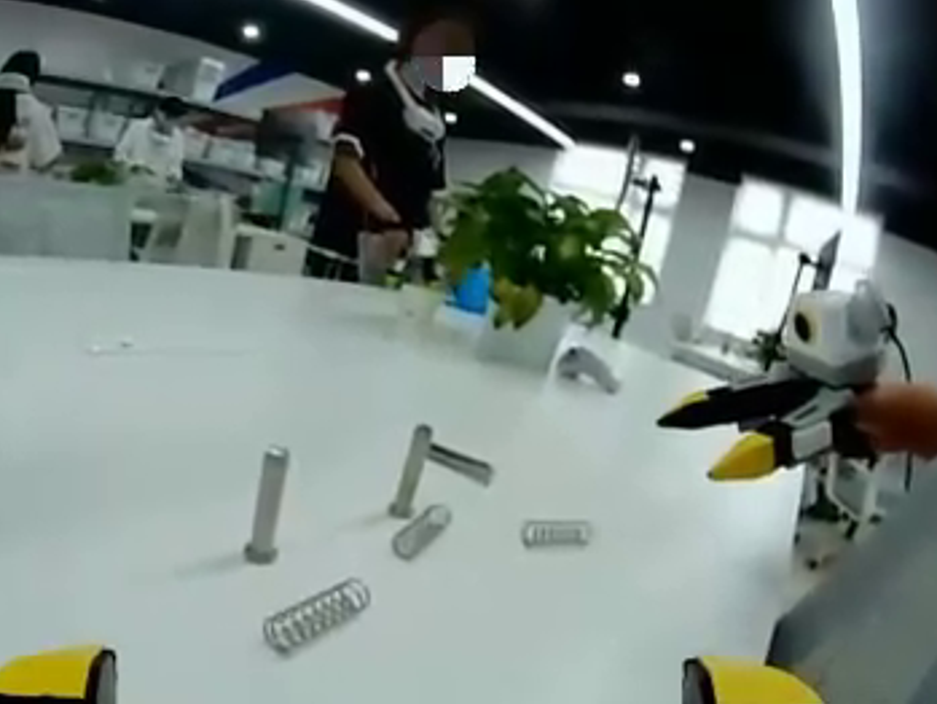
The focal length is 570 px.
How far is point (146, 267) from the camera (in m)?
1.03
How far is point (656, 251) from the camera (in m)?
5.02
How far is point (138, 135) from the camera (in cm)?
326.7
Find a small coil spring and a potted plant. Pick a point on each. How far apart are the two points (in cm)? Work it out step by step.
Small coil spring: at (291, 630), depth ≈ 21.6 cm
Potted plant: at (565, 256), depth ≈ 85.1 cm
Difference across the image ≈ 42.8 cm
Depth difference = 85.1 - 21.6 = 63.5 cm
Straight-line distance = sqrt(difference across the image^2 + depth difference^2) = sqrt(42.8^2 + 63.5^2) = 76.6 cm
